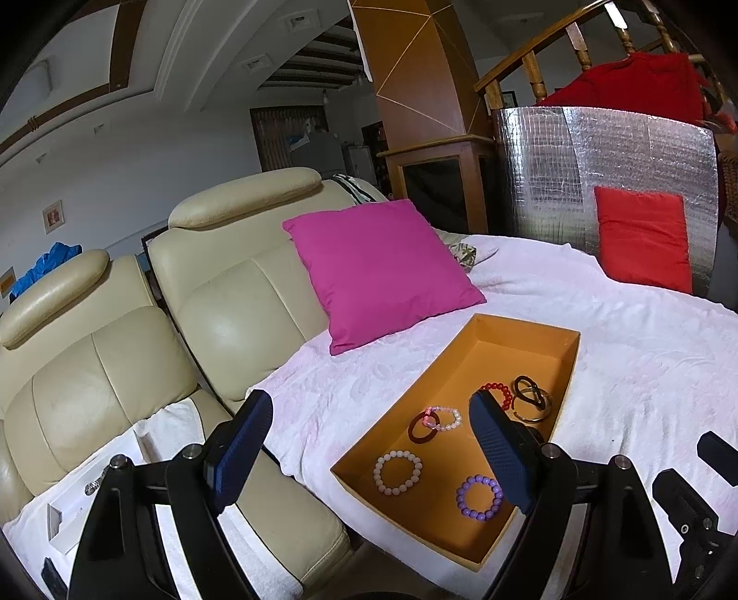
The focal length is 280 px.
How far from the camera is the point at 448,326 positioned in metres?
0.603

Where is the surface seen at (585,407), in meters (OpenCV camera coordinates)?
(0.314, 0.130, 0.307)

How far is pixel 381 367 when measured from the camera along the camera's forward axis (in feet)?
1.719

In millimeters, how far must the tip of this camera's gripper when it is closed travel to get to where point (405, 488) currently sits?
236

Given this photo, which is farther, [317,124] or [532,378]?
[317,124]

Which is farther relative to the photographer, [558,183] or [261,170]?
[261,170]

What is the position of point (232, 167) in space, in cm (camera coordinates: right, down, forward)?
(-201.1, -223.0, 344.0)

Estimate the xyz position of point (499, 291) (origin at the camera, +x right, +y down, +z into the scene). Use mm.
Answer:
(358, -72, 714)

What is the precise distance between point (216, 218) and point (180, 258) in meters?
0.146

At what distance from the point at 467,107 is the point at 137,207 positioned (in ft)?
12.788

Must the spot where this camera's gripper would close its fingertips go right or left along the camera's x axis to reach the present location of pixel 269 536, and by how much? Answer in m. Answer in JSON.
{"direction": "left", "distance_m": 0.133}

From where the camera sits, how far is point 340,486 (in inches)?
13.54

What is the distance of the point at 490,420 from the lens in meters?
0.089

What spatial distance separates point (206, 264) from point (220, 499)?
71.9 centimetres

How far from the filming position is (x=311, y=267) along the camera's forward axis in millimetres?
638

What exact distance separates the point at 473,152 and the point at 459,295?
2.046ft

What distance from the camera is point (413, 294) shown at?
0.612 meters

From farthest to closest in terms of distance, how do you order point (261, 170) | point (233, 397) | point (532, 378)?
point (261, 170), point (233, 397), point (532, 378)

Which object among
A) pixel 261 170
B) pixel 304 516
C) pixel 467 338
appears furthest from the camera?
pixel 261 170

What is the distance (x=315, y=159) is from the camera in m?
4.010

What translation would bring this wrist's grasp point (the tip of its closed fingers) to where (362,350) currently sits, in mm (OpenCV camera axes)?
(-11, 33, 452)

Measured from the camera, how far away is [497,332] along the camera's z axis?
470mm

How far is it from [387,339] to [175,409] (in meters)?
0.523

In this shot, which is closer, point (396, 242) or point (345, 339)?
point (345, 339)

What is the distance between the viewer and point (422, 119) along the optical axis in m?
0.914

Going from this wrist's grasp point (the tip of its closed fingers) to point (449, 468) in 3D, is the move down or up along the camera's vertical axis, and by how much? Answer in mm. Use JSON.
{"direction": "down", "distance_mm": 149}

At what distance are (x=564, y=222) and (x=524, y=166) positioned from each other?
0.933ft
